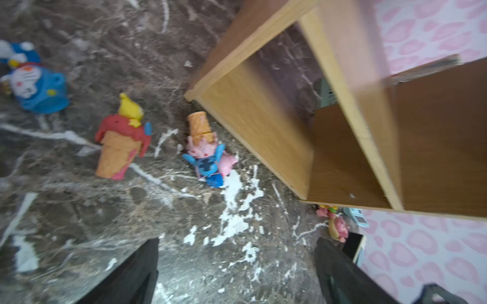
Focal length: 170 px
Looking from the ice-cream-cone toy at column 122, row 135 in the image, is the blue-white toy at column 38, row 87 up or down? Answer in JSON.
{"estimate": "up"}
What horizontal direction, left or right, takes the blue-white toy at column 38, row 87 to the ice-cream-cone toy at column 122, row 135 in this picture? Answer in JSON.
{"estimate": "right"}
